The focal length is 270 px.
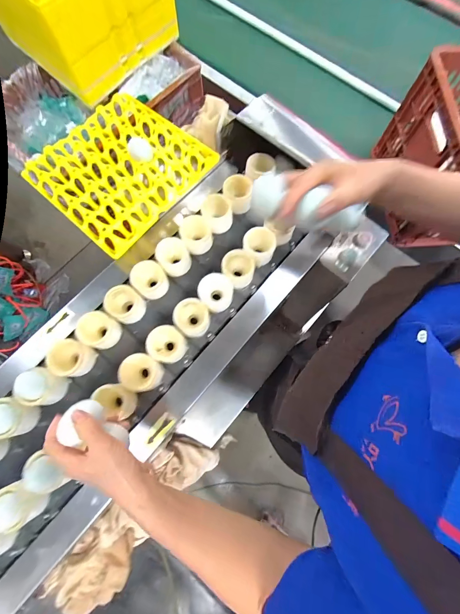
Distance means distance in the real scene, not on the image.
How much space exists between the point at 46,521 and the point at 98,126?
75.4cm

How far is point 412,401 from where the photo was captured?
19.3 cm

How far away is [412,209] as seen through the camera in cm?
35.9

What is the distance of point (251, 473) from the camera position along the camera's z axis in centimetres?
135.4

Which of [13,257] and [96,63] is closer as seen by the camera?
[96,63]

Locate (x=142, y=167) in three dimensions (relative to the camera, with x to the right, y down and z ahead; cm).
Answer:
(-16.9, -26.8, 52.7)

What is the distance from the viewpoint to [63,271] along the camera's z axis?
1.53m

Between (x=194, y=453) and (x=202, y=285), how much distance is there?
0.43m

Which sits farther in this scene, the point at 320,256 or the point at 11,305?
the point at 11,305

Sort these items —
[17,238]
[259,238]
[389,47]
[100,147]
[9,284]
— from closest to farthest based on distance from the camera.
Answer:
[259,238] < [100,147] < [389,47] < [9,284] < [17,238]

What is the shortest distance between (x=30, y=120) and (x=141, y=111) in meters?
0.31

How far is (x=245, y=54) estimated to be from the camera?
0.99 metres

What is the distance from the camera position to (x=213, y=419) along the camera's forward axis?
735 mm

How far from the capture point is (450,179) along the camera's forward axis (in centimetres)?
33.5

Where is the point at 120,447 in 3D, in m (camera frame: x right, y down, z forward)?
(-0.132, 0.169, 0.330)

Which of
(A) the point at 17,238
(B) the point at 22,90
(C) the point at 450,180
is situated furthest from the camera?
(A) the point at 17,238

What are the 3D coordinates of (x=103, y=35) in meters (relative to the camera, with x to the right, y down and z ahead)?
(-0.256, -0.549, 0.552)

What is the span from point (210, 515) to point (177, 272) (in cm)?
38.4

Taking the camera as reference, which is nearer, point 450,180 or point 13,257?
point 450,180

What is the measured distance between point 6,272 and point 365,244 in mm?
1569

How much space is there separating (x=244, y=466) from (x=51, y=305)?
1307 millimetres

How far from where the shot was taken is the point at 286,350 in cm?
78.0

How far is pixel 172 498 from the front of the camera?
0.33 metres
